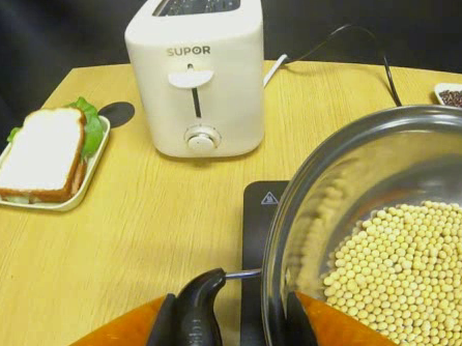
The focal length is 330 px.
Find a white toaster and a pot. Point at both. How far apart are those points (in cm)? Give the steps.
White toaster: pixel (195, 26), depth ≈ 23.3 cm
Pot: pixel (421, 153), depth ≈ 20.6 cm
Difference across the image ≈ 19.5 cm
Depth difference = 23.3 - 20.6 = 2.7 cm
Total distance = sqrt(difference across the image^2 + depth difference^2) = sqrt(19.5^2 + 2.7^2) = 19.7 cm
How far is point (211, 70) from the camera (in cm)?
25.0
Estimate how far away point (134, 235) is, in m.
0.268
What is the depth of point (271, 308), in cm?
12.2
